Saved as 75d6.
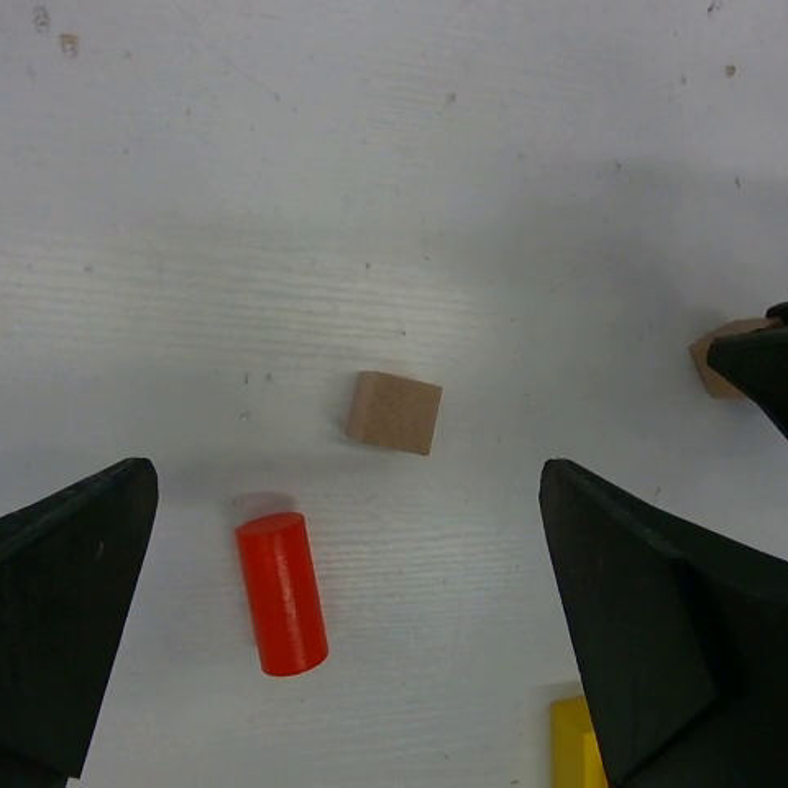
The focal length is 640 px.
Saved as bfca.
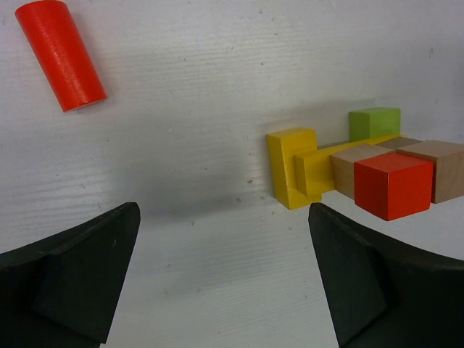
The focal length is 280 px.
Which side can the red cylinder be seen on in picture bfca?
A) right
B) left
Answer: B) left
